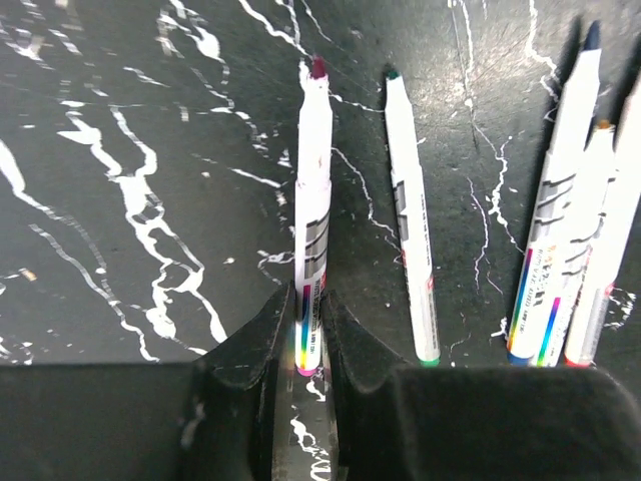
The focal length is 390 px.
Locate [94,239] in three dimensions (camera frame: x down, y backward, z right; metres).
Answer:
(-0.001, -0.163, -0.092)

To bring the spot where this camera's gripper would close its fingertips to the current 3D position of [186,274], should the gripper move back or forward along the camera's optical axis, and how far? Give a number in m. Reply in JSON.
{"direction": "forward", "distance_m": 0.021}

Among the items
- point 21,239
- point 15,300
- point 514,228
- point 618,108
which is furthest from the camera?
point 15,300

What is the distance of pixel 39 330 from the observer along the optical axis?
7.99 inches

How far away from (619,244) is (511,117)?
0.199 feet

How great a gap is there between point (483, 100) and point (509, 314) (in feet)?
0.313

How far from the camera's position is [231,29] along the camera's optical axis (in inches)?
4.42

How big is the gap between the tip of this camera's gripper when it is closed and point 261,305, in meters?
0.037

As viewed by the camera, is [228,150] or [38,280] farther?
[38,280]

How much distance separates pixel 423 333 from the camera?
167mm

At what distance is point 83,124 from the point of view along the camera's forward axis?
0.133 metres

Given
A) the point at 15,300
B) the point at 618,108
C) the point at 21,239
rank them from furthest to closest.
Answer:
the point at 15,300
the point at 21,239
the point at 618,108

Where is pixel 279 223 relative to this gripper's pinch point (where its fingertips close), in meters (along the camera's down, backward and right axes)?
(-0.026, -0.002, -0.011)

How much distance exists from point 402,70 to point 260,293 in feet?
0.346

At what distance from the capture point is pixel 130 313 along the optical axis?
189mm

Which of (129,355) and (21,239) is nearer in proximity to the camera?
(21,239)

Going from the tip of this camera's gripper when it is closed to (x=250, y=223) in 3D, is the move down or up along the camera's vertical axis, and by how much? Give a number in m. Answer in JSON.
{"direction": "up", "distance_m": 0.026}

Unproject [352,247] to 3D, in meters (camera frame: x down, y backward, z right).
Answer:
(0.002, -0.154, 0.015)

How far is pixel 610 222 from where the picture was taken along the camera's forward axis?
0.130 meters

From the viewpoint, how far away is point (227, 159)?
13.7cm

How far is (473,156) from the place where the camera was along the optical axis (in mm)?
129

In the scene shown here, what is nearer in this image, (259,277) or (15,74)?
(15,74)

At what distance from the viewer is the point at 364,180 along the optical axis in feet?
0.450

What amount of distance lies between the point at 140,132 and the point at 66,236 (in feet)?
0.211

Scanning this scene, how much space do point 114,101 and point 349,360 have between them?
112 millimetres

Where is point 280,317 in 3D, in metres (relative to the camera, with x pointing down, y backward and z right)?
(0.020, -0.107, -0.009)

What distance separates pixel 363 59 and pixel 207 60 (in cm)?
4.7
